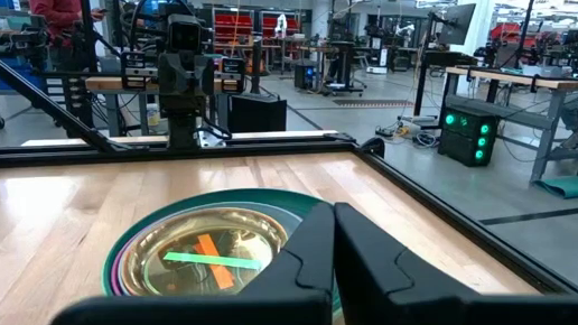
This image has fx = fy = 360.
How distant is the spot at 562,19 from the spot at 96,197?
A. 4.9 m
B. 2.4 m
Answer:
A.
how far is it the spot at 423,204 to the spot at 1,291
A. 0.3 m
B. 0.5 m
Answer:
B.
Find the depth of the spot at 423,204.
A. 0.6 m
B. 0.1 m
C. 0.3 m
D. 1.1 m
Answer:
A.
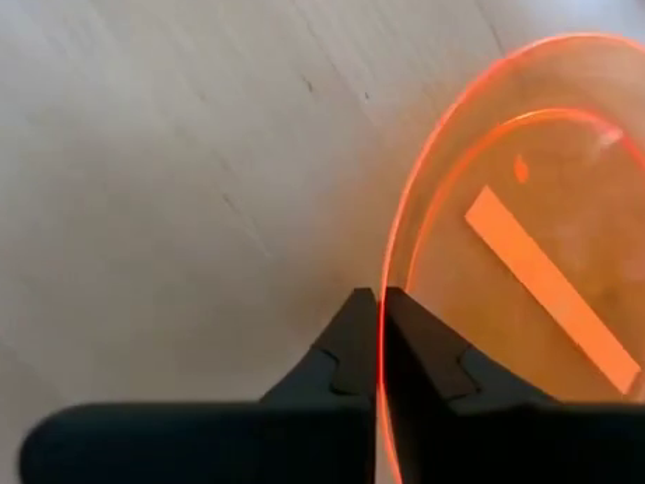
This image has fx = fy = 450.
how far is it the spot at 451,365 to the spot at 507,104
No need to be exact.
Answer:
0.1 m.
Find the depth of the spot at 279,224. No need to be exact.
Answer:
0.1 m.
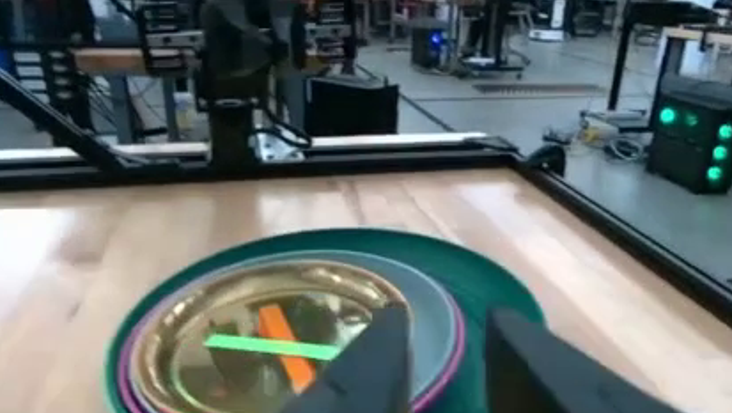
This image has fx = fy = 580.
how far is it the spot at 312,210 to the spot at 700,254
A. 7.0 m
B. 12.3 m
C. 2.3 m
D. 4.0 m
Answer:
C.
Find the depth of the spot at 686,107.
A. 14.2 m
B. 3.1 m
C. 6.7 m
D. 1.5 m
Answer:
B.
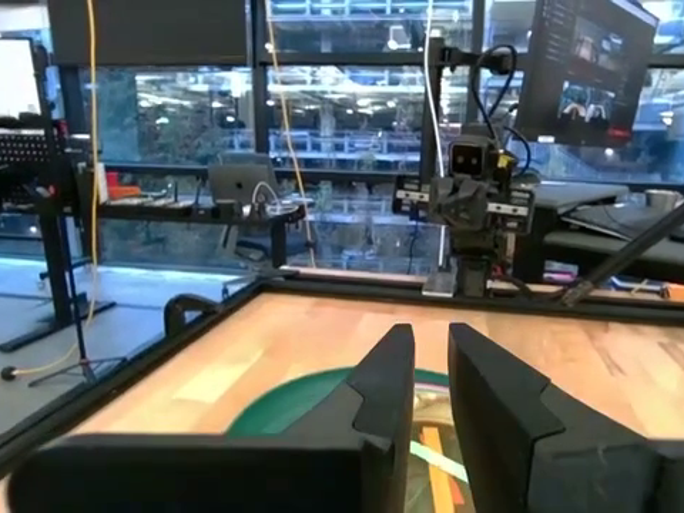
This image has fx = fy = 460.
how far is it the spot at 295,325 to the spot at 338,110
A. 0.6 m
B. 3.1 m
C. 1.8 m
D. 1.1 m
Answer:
B.
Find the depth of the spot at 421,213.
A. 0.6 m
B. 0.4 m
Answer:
A.
